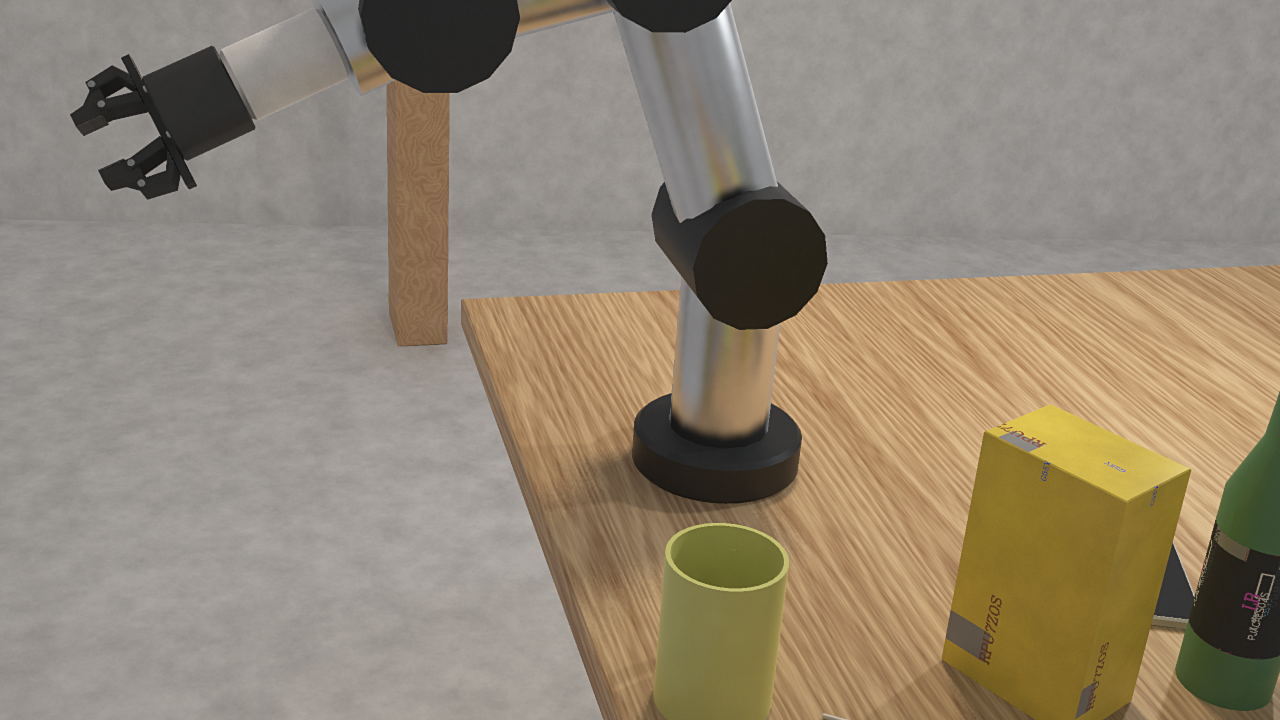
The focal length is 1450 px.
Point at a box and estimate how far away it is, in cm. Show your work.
Pixel: (1062, 564)
Opposite edges: (963, 541), (1159, 592)
Size in the image = sqrt((1159 - 963)^2 + (592 - 541)^2) = 203 px
Actual size: about 11.8 cm
Distance = focal length * actual size / size in the image = 1450 * 11.8 / 203 = 84.3 cm
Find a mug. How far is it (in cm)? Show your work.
Pixel: (719, 624)
Opposite edges: (660, 618), (780, 628)
Size in the image = sqrt((780 - 660)^2 + (628 - 618)^2) = 120 px
Actual size: about 7.0 cm
Distance = focal length * actual size / size in the image = 1450 * 7.0 / 120 = 84.6 cm
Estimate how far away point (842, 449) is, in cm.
119.5
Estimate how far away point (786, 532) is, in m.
1.072
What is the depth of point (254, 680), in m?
1.949
